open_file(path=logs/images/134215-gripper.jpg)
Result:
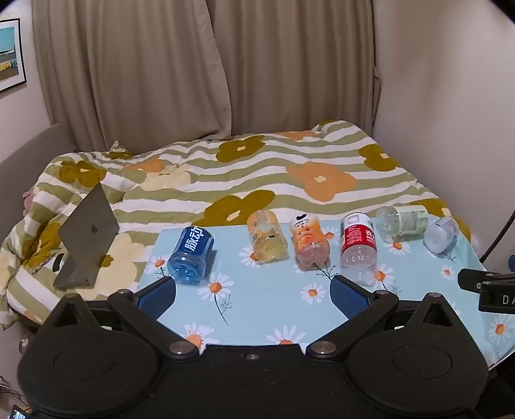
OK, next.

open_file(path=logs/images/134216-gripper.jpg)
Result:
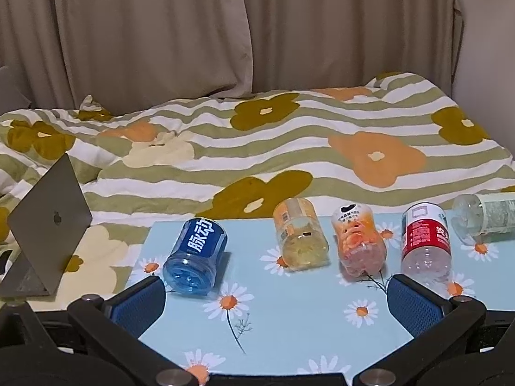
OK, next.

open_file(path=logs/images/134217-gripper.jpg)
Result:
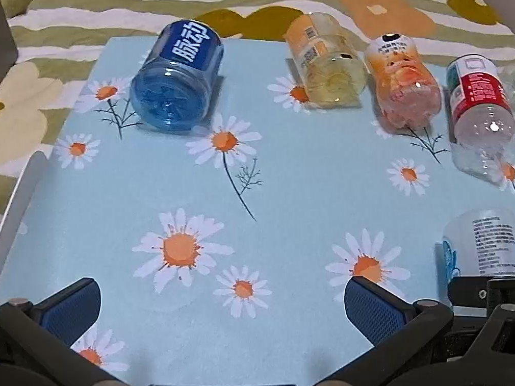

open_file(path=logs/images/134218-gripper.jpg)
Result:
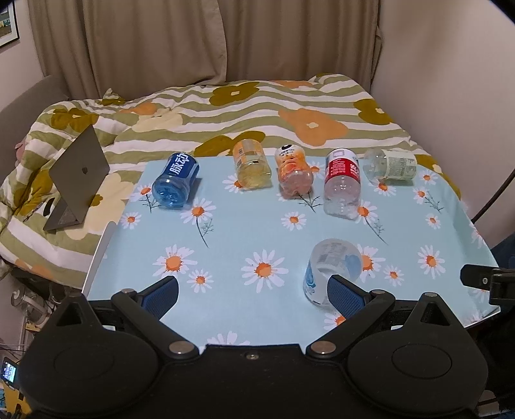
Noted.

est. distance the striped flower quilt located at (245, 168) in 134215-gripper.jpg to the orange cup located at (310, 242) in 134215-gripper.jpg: 29 inches
